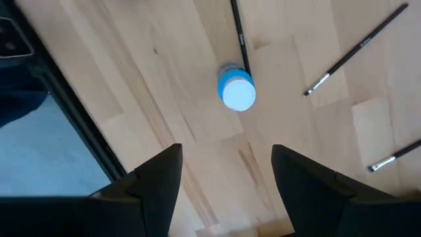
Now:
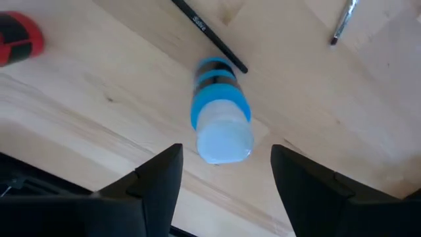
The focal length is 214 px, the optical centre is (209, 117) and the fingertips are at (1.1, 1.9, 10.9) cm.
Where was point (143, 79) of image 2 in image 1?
[186, 51]
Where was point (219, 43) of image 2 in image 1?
[245, 57]
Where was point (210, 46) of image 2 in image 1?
[238, 56]
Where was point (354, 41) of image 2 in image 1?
[316, 101]
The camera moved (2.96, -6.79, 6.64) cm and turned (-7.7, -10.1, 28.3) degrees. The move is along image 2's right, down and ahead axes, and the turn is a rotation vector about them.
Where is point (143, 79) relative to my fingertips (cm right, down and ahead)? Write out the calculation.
In image 1: (186, 51)
Lens distortion: small
Without the rotation = (186, 51) rotated by (7.7, 10.1, -28.3) degrees = (186, 31)
Disparity in y = 31 − 79 = -48 px
Pixels from centre = 31 − 117 = -86 px
Depth = (focal length × move down − pixels from centre × move ahead) / disparity = (214 × (-6.79) − (-86) × 6.64) / (-48) = (-1453.06 − (-571.04)) / (-48) = -882.02 / (-48) = 18.4 cm
Right of the camera = (x − centre x) × depth / focal length = (143 − 209) × 18.4 / 214 = -5.7 cm
Down from the camera = (y − centre y) × depth / focal length = (79 − 117) × 18.4 / 214 = -3.3 cm
From the fingertips = (right, down, depth) − fingertips = (-5.7, -3.3, 18.4) − (1.1, 1.9, 10.9) = (-6.8, -5.2, 7.5) cm
Between the fingers? no
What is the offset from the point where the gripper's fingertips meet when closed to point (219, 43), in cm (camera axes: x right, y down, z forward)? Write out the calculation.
In image 1: (245, 57)
Lens distortion: small
Without the rotation = (245, 57) rotated by (7.7, 10.1, -28.3) degrees = (243, 2)
Disparity in y = 2 − 43 = -41 px
Pixels from centre = 2 − 117 = -115 px
Depth = (focal length × move down − pixels from centre × move ahead) / disparity = (214 × (-6.79) − (-115) × 6.64) / (-41) = (-1453.06 − (-763.6)) / (-41) = -689.46 / (-41) = 16.8 cm
Right of the camera = (x − centre x) × depth / focal length = (219 − 209) × 16.8 / 214 = 0.8 cm
Down from the camera = (y − centre y) × depth / focal length = (43 − 117) × 16.8 / 214 = -5.8 cm
From the fingertips = (right, down, depth) − fingertips = (0.8, -5.8, 16.8) − (1.1, 1.9, 10.9) = (-0.3, -7.7, 5.9) cm
Between the fingers? no
